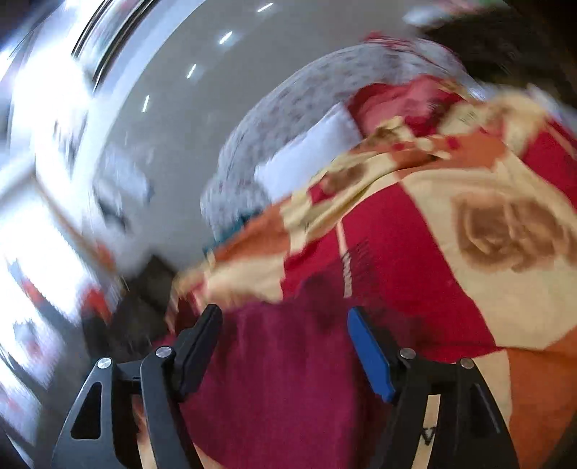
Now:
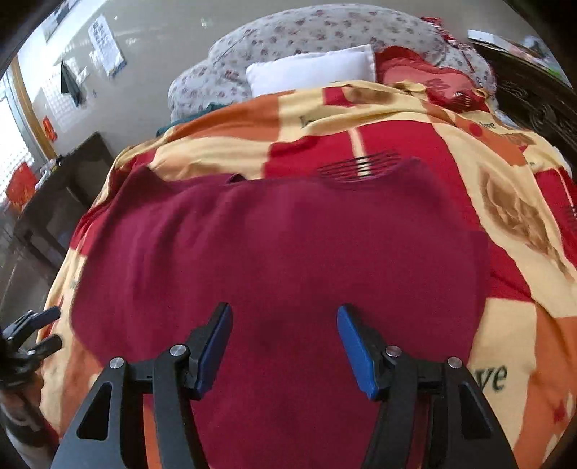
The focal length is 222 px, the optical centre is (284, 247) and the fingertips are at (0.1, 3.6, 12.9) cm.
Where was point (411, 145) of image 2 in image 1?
[382, 221]
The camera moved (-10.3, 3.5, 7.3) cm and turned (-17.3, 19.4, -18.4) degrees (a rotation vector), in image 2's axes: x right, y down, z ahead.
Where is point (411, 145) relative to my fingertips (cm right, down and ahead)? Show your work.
Match in image 1: (382, 221)
Lens distortion: too large to triangulate
Estimated depth ≈ 21.7 cm
Right of the camera ≈ 15.5 cm
Down from the camera ≈ -12.6 cm
Offset = (right, down, depth) − fingertips = (15.5, -12.6, 21.7) − (0.1, 3.6, 12.9) = (15.4, -16.2, 8.8) cm
Between the fingers? no
